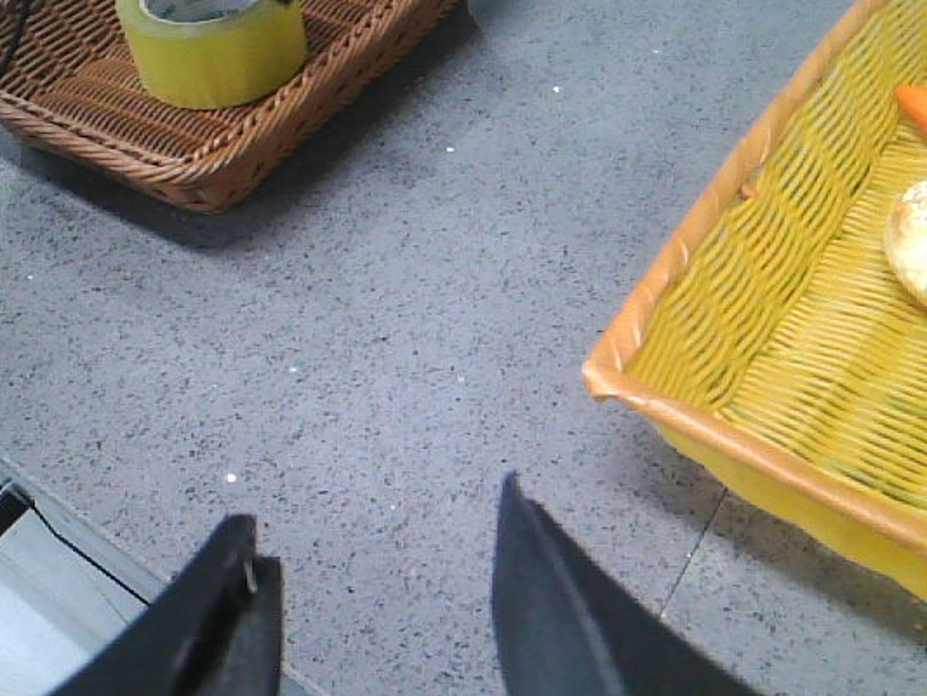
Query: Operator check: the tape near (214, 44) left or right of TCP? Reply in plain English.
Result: To grasp the tape near (214, 44), the jaws have to slide left.
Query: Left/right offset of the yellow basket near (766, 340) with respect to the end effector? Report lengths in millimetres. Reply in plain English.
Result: The side offset from the fingertips to the yellow basket near (766, 340) works out to 168 millimetres right.
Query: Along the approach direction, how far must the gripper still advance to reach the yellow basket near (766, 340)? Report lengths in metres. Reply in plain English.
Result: Looking down the gripper's axis, the fingertips are behind the yellow basket near (766, 340) by 0.252 metres.
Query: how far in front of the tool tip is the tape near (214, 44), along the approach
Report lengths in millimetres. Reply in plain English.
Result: Projected onto the approach axis, the distance from the fingertips to the tape near (214, 44) comes to 425 millimetres.
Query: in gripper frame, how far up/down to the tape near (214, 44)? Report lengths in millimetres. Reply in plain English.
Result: For the arm to point straight at the tape near (214, 44), its up/down shift in the gripper frame is 55 millimetres up.
